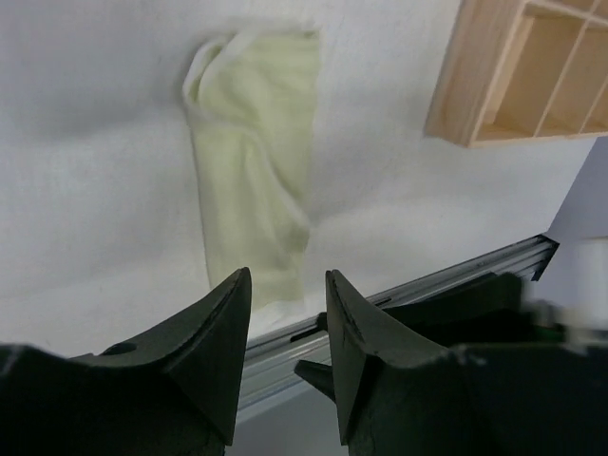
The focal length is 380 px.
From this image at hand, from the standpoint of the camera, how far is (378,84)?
0.293m

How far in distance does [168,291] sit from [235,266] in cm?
5.4

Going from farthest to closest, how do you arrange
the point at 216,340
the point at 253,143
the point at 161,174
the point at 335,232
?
the point at 335,232, the point at 253,143, the point at 161,174, the point at 216,340

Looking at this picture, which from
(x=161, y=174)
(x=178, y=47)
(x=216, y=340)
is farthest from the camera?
(x=161, y=174)

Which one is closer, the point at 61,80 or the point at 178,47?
the point at 61,80

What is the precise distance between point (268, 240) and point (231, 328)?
0.204m

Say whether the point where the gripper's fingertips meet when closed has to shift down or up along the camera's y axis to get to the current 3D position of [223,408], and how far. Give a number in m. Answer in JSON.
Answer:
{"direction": "down", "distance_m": 0.029}

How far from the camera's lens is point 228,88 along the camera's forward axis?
0.749 ft

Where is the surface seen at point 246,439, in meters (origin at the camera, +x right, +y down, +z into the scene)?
(-0.067, 0.249, 0.446)

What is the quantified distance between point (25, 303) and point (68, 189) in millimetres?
78

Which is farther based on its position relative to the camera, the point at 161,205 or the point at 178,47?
the point at 161,205

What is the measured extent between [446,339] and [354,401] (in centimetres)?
14.1

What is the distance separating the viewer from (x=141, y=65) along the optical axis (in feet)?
0.641

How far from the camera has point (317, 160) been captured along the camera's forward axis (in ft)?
0.972

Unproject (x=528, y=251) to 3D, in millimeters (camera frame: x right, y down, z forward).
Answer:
(427, 36, 697)

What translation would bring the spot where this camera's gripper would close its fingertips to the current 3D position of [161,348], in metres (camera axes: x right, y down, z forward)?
(-0.023, 0.006, -0.076)

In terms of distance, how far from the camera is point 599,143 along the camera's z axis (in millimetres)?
627

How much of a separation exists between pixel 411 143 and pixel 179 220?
0.734ft

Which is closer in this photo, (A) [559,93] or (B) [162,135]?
(B) [162,135]

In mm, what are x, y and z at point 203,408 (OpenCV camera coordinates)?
(-21, 37, 79)

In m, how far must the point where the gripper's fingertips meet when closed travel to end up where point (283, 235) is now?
0.167

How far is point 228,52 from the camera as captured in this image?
0.715ft

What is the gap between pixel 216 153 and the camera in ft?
0.803

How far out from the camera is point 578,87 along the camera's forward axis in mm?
426

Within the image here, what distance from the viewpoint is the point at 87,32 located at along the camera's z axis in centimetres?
17.6

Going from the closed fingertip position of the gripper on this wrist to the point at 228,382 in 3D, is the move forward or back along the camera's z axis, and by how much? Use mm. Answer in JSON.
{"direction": "back", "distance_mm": 46}

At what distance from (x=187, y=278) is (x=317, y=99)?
0.164 metres
